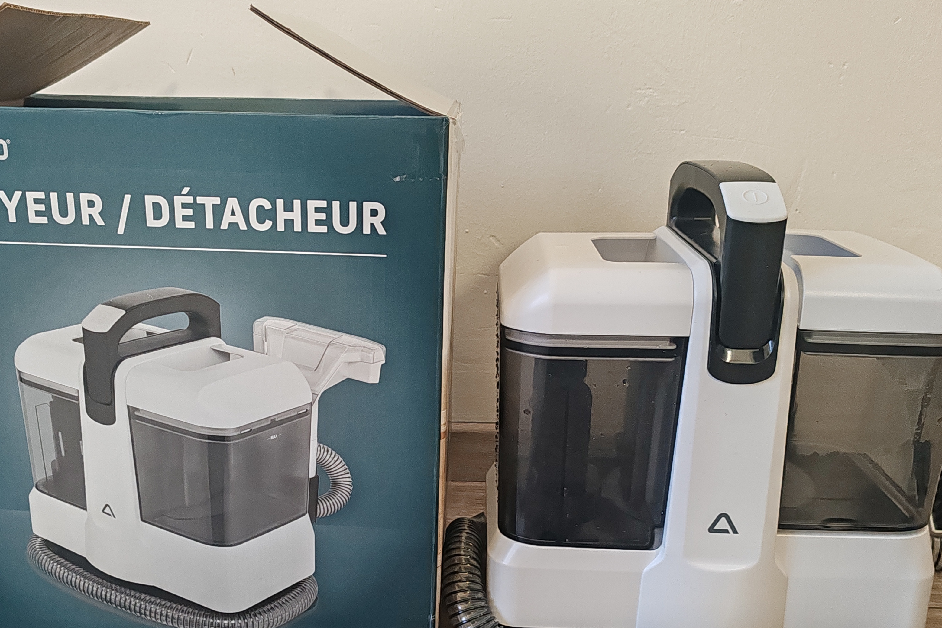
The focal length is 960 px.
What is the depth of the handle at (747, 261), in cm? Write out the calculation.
Edges: (744, 163), (724, 346)
Actual span ≈ 13.2 cm
Span in the image = √((744 − 724)² + (346 − 163)²) = 184 px
Depth = focal length × actual span ÷ span in the image = 960 × 13.2 ÷ 184 = 68.9 cm
